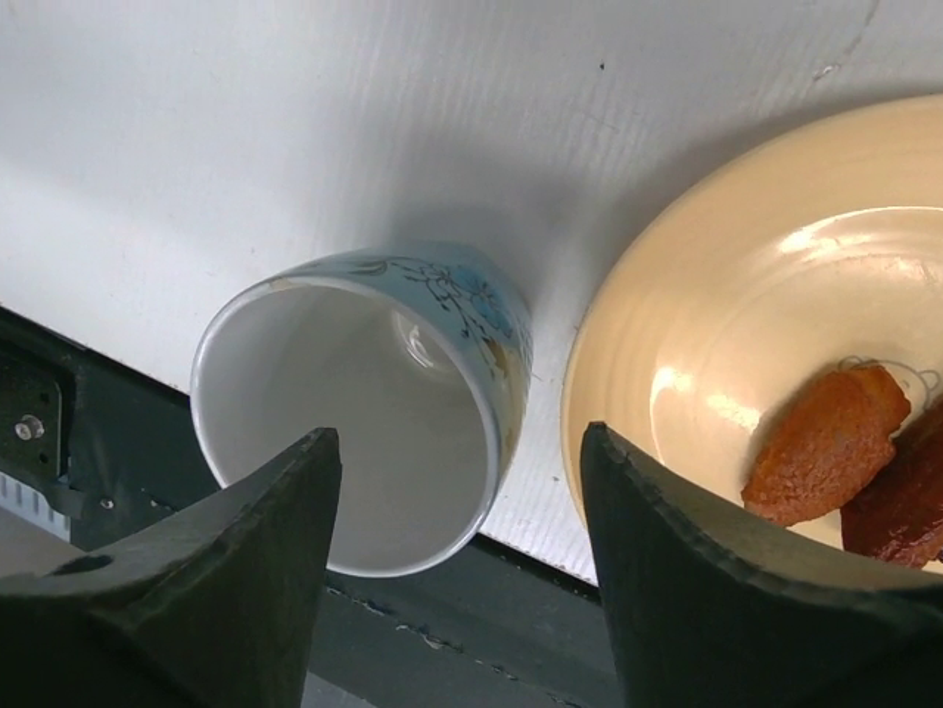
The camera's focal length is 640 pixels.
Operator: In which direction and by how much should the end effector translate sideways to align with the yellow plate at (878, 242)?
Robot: 128 mm right
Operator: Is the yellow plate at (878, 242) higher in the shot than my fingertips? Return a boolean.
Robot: true
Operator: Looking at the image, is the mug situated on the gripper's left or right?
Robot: left
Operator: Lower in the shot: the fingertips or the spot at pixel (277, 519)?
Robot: the spot at pixel (277, 519)
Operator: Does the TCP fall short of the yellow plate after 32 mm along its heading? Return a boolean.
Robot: true
